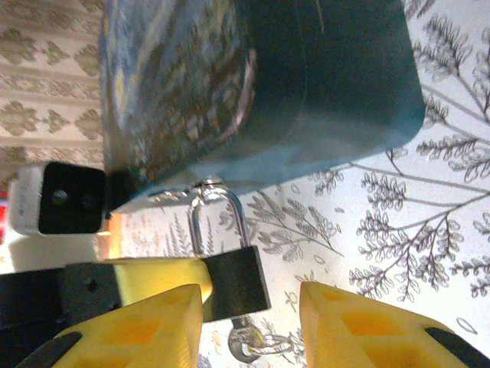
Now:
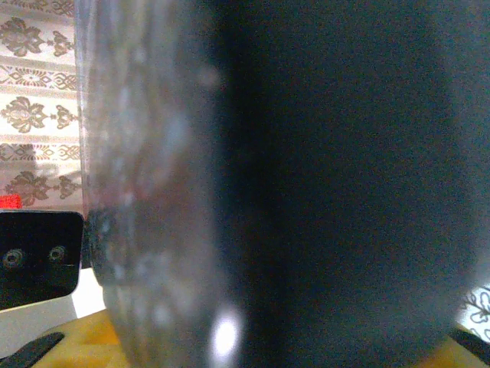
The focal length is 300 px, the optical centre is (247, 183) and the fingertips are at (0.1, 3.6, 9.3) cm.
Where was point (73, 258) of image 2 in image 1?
[99, 207]
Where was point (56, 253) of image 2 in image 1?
[86, 199]
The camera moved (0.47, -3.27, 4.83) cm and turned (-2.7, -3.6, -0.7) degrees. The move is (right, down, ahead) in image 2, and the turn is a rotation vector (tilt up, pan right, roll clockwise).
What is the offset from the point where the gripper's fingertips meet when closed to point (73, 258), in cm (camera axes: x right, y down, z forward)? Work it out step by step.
Same point in image 1: (99, 207)
Lens distortion: small
Corrected for the turn = (99, 207) rotated by (2.7, 3.6, 0.7) degrees = (122, 191)
Disparity in y = 191 - 258 = -67 px
Pixels from centre = 191 - 183 = 8 px
Depth = (focal length · move down - pixels from centre · move ahead) / disparity = (300 · (-3.27) - 8 · 4.83) / (-67) = (-981 - 38.64) / (-67) = -1019.64 / (-67) = 15.2 cm
Right of the camera = (x - centre x) · depth / focal length = (73 - 247) · 15.2 / 300 = -8.8 cm
Down from the camera = (y - centre y) · depth / focal length = (258 - 183) · 15.2 / 300 = 3.8 cm
Offset = (right, down, depth) - fingertips = (-8.8, 3.8, 15.2) - (0.1, 3.6, 9.3) = (-8.9, 0.2, 5.9) cm
Between the fingers? no
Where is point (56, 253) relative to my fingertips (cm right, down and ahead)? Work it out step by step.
Same point in image 1: (86, 199)
Lens distortion: small
Corrected for the turn = (86, 199) rotated by (2.7, 3.6, 0.7) degrees = (110, 183)
Disparity in y = 183 - 253 = -70 px
Pixels from centre = 183 - 183 = 0 px
Depth = (focal length · move down - pixels from centre · move ahead) / disparity = (300 · (-3.27) - 0 · 4.83) / (-70) = (-981 - 0) / (-70) = -981 / (-70) = 14.0 cm
Right of the camera = (x - centre x) · depth / focal length = (56 - 247) · 14.0 / 300 = -8.9 cm
Down from the camera = (y - centre y) · depth / focal length = (253 - 183) · 14.0 / 300 = 3.3 cm
Offset = (right, down, depth) - fingertips = (-8.9, 3.3, 14.0) - (0.1, 3.6, 9.3) = (-9.0, -0.3, 4.7) cm
Between the fingers? no
